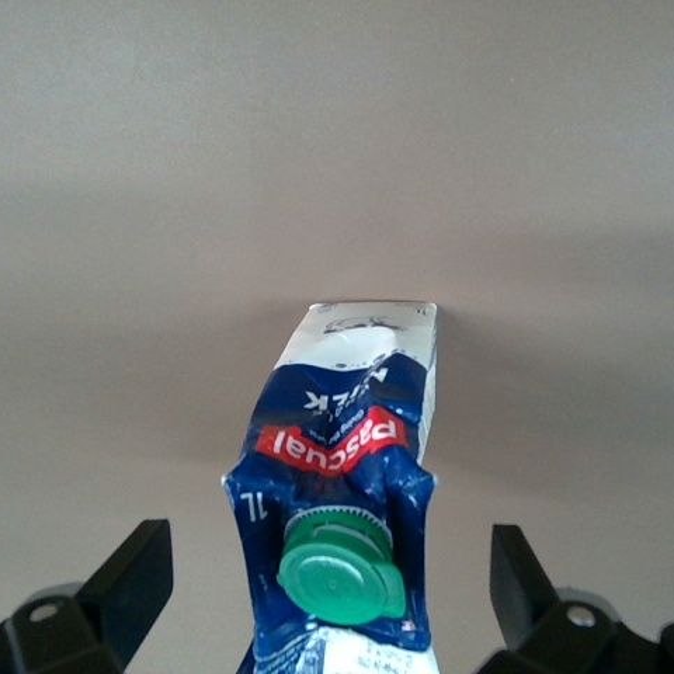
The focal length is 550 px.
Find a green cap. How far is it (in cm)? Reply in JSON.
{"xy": [339, 575], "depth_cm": 14.0}
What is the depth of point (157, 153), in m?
0.298
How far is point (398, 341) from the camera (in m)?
0.227
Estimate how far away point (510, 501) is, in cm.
35.1
